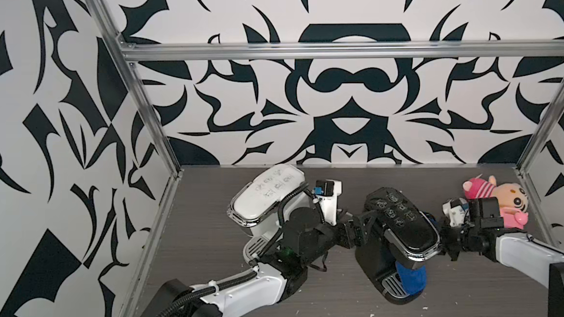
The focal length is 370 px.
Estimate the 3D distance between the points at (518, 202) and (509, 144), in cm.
25.8
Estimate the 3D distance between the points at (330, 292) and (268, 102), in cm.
57.2
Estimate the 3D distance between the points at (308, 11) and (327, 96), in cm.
24.6
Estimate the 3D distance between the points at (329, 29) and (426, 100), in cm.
35.7
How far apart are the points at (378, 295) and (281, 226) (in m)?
0.402
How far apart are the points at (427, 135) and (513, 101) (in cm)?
26.3
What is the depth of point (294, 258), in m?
0.681
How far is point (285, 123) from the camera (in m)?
1.139
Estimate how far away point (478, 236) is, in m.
0.740
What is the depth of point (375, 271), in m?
0.941
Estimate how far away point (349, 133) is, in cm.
116.2
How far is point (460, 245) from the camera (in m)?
0.817
